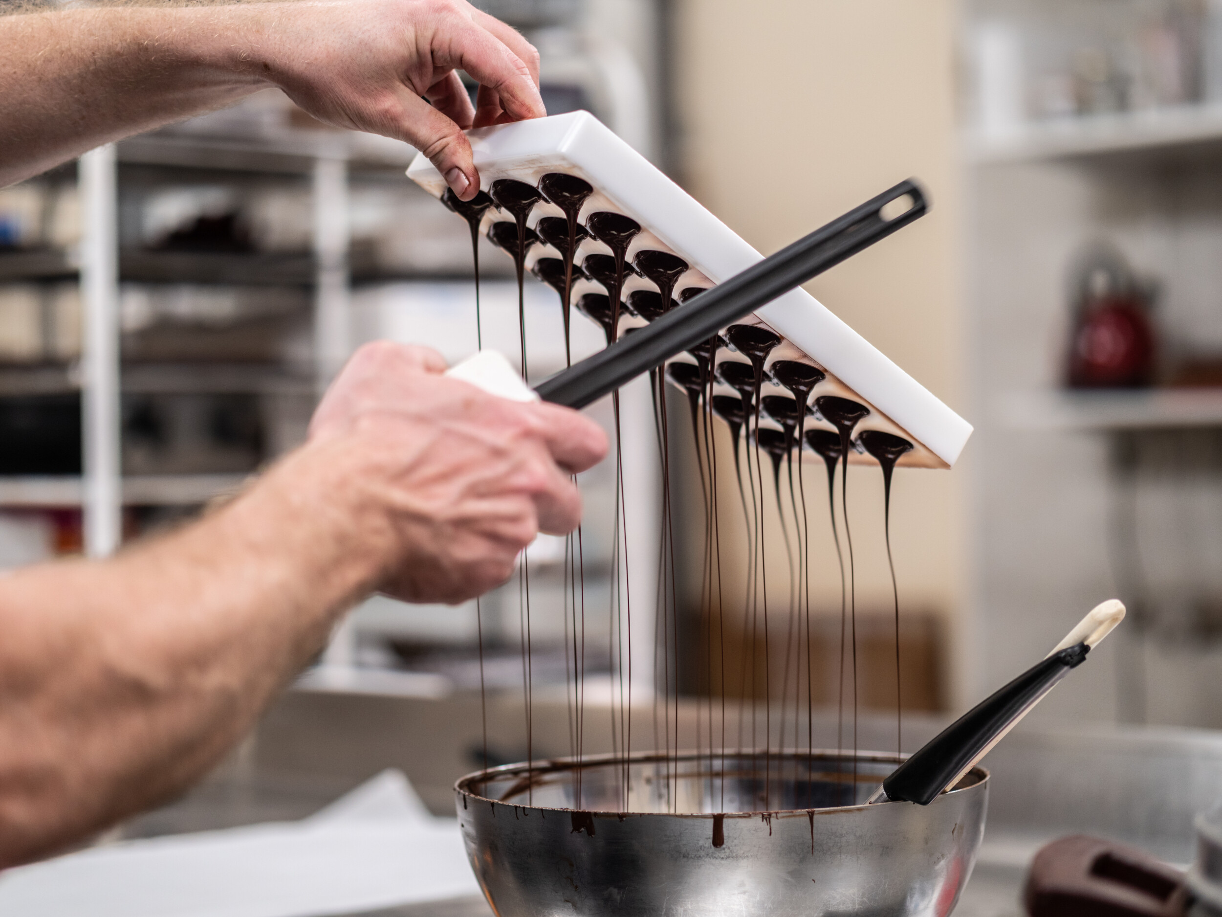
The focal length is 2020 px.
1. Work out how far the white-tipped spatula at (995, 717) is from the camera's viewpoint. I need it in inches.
39.3 in
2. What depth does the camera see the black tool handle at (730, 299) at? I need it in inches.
36.6 in
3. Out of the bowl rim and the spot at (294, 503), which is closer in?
the spot at (294, 503)
